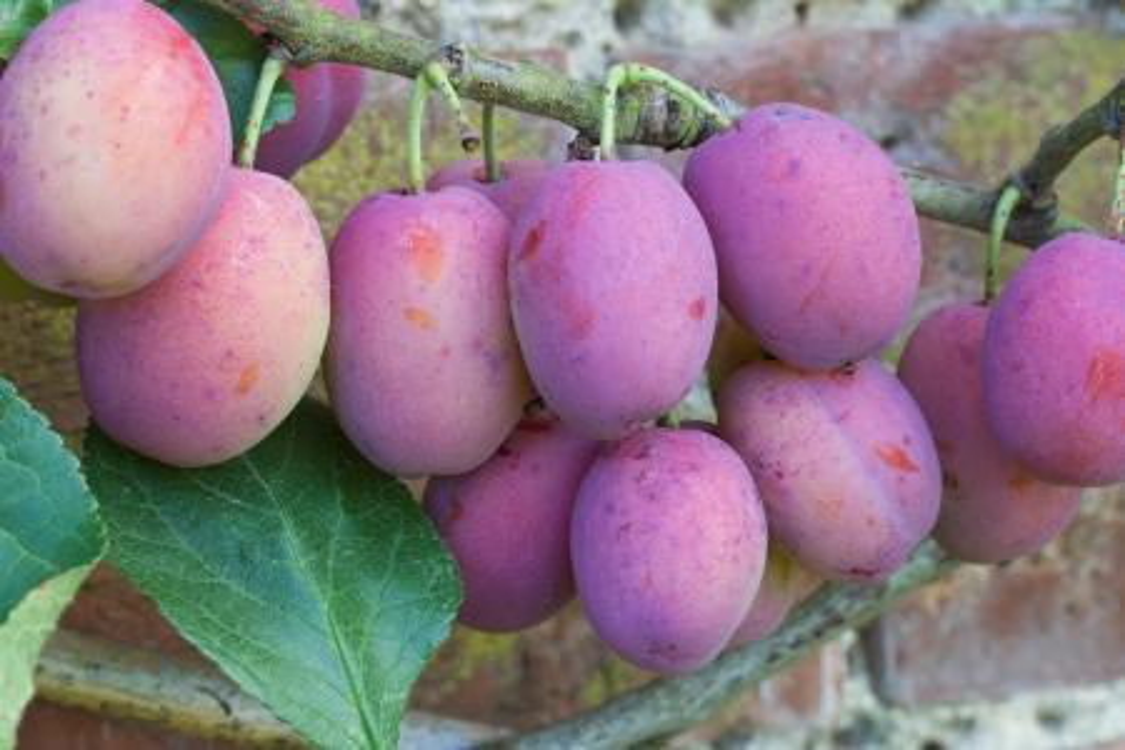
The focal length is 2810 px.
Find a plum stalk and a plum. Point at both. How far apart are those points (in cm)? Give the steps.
Plum stalk: at (418, 113), depth: about 45.4 cm
Plum: at (213, 333), depth: about 42.7 cm
Difference in the image plane: about 4.7 cm
Depth difference = 45.4 - 42.7 = 2.7 cm
Straight-line distance = sqrt(difference in the image plane^2 + depth difference^2) = sqrt(4.7^2 + 2.7^2) = 5.4 cm
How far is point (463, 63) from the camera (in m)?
0.453
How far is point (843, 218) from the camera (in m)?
0.452
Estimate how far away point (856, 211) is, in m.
0.453
